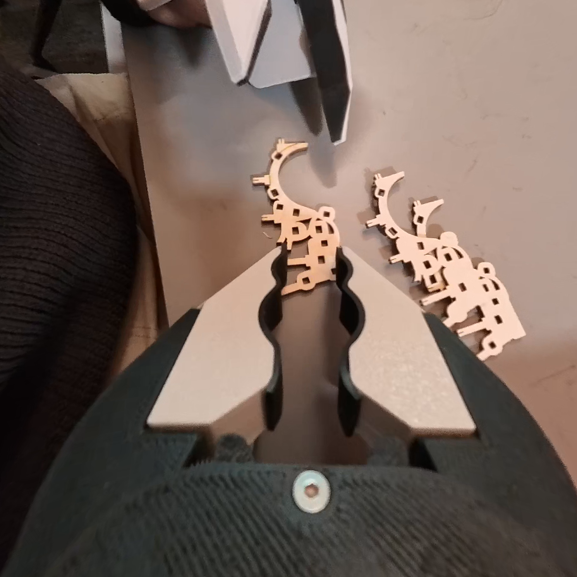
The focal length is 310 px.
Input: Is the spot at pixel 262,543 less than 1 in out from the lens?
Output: no
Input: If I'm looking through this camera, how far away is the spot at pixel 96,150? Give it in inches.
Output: 8.2 in
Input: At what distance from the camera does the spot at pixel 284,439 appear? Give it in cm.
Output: 13.8 cm
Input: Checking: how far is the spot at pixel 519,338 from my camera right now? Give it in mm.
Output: 146 mm
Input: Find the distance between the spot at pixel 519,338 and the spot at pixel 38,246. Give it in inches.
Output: 9.7 in
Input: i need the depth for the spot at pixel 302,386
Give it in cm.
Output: 14.3 cm
